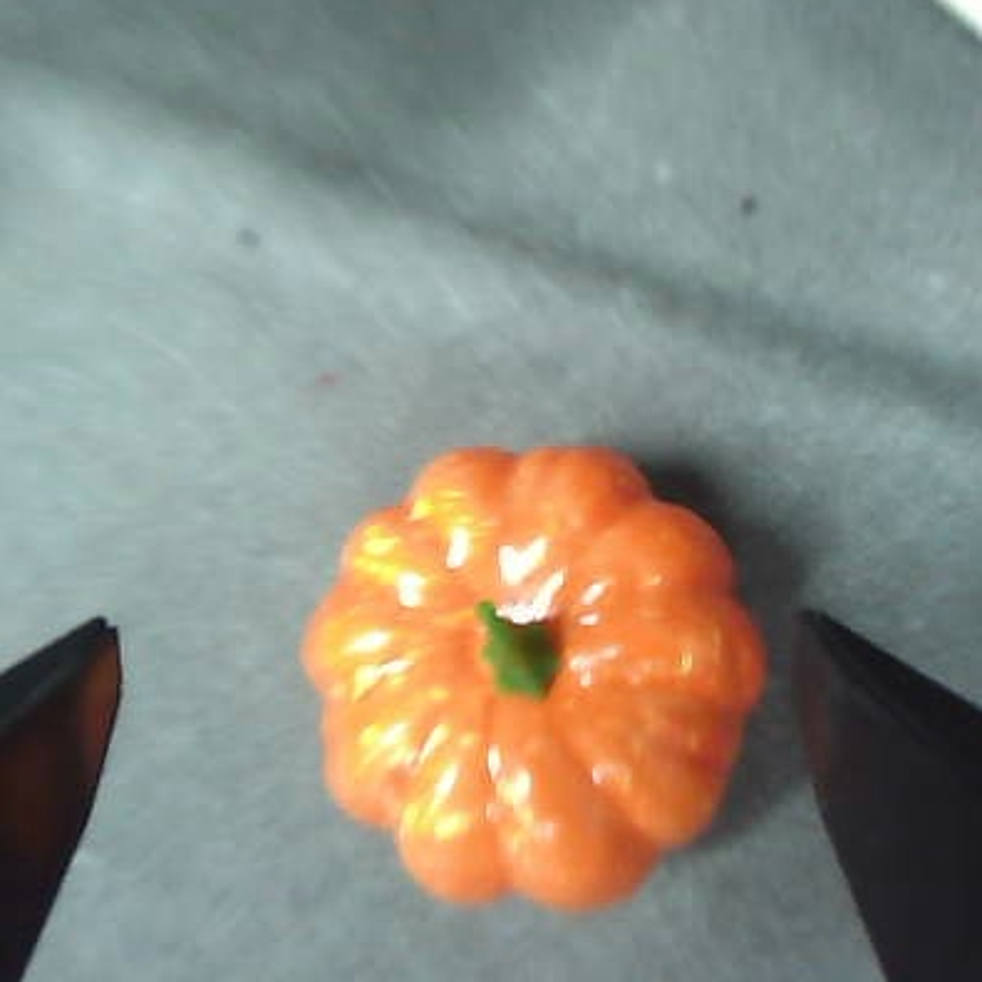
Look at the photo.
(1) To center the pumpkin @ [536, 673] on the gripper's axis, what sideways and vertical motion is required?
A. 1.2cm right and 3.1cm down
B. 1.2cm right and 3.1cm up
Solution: A
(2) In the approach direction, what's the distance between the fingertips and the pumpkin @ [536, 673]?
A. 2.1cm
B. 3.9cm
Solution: B
